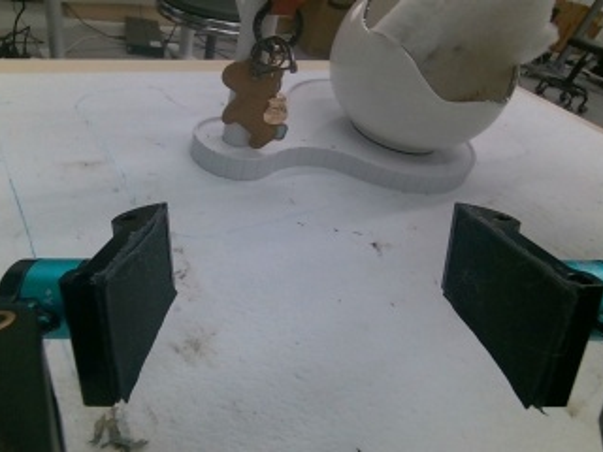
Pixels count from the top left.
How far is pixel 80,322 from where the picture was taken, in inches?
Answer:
2.6 inches
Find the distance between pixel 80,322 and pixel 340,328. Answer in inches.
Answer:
5.7 inches
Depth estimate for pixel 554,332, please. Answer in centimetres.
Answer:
7.6 centimetres
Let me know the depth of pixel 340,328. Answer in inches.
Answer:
7.7 inches
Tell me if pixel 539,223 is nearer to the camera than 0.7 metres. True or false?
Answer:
True
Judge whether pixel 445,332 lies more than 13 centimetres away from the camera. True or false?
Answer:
True
